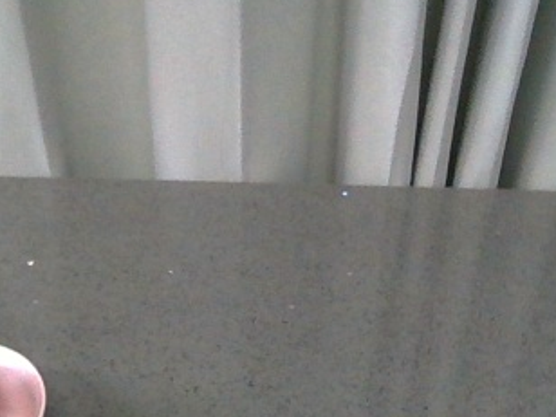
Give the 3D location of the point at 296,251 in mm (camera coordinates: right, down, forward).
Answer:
(15, 37, 607)

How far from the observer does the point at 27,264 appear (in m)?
0.570

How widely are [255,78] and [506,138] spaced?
0.796ft

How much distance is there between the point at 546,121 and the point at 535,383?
0.999 ft

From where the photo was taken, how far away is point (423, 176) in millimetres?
722

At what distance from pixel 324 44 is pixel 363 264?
0.218m

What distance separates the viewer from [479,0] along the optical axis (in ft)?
2.121

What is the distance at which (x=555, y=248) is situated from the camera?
63.3 centimetres

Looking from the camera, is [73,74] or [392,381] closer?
[392,381]

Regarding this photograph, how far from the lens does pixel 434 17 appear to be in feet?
2.141

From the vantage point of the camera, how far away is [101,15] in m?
0.670

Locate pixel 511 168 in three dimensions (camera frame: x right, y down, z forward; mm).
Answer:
(226, -37, 728)

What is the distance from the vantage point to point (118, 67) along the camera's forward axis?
27.25 inches

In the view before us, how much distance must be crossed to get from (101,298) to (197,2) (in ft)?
0.890

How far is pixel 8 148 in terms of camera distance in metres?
0.711

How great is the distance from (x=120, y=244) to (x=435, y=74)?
0.318 meters

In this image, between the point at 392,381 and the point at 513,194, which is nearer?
the point at 392,381

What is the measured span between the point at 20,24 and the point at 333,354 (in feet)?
1.367

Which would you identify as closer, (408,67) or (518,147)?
(408,67)

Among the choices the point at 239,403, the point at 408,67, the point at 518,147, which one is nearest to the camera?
the point at 239,403

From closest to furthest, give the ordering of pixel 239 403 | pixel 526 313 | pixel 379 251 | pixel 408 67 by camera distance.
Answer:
pixel 239 403
pixel 526 313
pixel 379 251
pixel 408 67

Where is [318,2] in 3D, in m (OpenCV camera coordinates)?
(0.034, -0.181, 0.666)

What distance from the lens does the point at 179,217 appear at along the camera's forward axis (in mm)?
656
